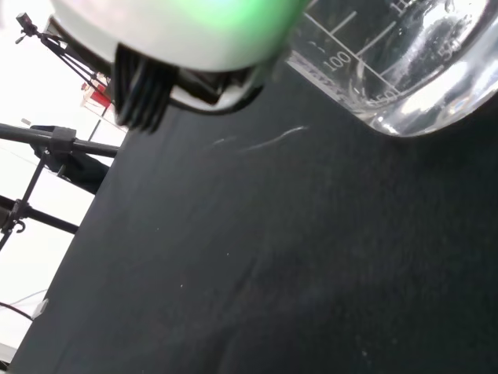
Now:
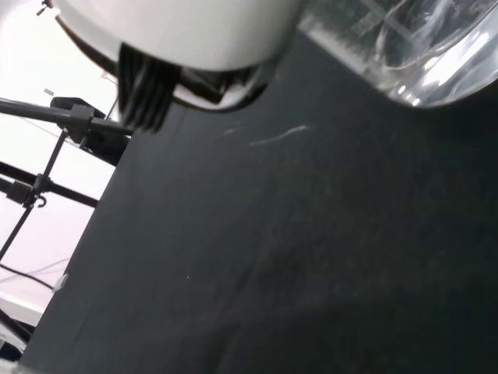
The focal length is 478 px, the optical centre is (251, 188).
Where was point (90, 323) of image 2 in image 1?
[74, 344]
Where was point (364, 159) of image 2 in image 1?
[367, 151]
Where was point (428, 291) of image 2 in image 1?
[447, 269]
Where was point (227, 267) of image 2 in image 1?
[224, 271]
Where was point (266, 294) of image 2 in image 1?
[268, 292]
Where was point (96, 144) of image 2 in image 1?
[75, 173]
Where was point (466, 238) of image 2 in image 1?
[484, 213]
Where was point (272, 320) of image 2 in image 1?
[276, 318]
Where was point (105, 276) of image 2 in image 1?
[90, 296]
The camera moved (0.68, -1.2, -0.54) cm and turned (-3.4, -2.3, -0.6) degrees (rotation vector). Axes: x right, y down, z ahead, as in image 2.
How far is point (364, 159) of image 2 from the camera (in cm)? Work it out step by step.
Match in image 1: (367, 151)
Lens distortion: small
With the camera's turn undone = (367, 151) rotated by (3.4, 2.3, 0.6) degrees = (389, 123)
Disparity in y = 123 - 159 = -36 px
Pixels from centre = 123 - 188 = -65 px
Depth = (focal length * move down - pixels from centre * move ahead) / disparity = (478 * (-1.2) - (-65) * (-0.54)) / (-36) = (-573.6 - 35.1) / (-36) = -608.7 / (-36) = 16.9 cm
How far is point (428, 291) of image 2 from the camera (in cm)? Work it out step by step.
Match in image 1: (447, 269)
Lens distortion: small
With the camera's turn undone = (447, 269) rotated by (3.4, 2.3, 0.6) degrees = (467, 243)
Disparity in y = 243 - 291 = -48 px
Pixels from centre = 243 - 188 = 55 px
Depth = (focal length * move down - pixels from centre * move ahead) / disparity = (478 * (-1.2) - 55 * (-0.54)) / (-48) = (-573.6 - (-29.7)) / (-48) = -543.9 / (-48) = 11.3 cm
